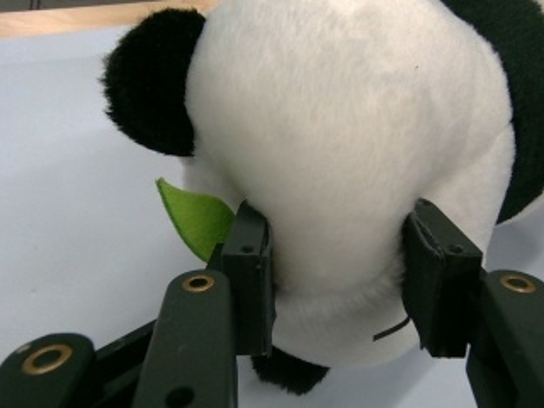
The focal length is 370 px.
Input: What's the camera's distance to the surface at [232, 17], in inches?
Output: About 4.0 in.
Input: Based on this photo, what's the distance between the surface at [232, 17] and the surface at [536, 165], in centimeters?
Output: About 12.0 cm.
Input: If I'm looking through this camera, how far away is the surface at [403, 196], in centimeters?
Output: About 8.7 cm.
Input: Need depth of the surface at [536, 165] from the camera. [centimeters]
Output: About 13.1 cm.
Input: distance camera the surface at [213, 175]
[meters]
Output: About 0.104 m.
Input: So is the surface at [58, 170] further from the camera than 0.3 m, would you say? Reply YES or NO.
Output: NO.
